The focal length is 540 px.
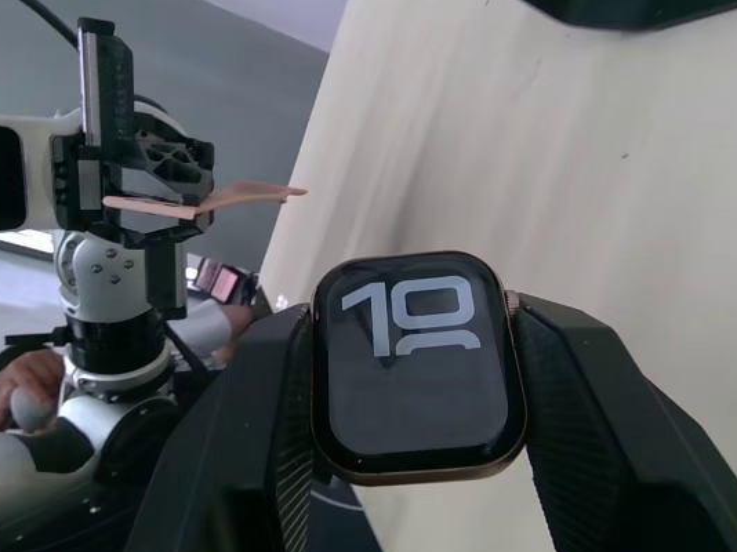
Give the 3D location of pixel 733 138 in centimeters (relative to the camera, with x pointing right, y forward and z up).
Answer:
(10.2, 15.1, 3.8)

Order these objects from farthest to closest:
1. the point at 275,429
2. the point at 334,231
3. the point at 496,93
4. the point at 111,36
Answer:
the point at 334,231, the point at 496,93, the point at 111,36, the point at 275,429

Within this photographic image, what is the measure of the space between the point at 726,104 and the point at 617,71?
5.3 cm

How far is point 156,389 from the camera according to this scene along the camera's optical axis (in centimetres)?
37.1

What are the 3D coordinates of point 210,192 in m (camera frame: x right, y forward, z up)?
(-0.052, 0.175, 0.027)

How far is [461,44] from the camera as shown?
32.9 centimetres

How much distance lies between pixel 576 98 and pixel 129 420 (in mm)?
323

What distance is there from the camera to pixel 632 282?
170 millimetres

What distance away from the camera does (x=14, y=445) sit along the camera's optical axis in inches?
12.88

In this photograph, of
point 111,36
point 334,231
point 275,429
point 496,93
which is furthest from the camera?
point 334,231

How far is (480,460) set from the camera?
0.264 ft

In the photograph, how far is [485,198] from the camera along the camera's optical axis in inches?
10.25

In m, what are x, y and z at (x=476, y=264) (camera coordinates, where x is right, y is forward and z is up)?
(0.020, 0.099, 0.002)

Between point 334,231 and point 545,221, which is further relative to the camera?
point 334,231

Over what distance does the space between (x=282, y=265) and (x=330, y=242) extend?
0.575 feet

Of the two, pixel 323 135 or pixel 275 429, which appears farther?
pixel 323 135

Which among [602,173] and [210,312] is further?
[210,312]

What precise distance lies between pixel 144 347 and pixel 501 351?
31.4 centimetres

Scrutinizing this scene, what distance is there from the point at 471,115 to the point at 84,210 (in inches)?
7.78

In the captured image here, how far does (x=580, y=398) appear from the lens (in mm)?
68

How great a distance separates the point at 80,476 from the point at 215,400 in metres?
0.330

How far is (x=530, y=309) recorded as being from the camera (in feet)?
0.300

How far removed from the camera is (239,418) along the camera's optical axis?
0.066m
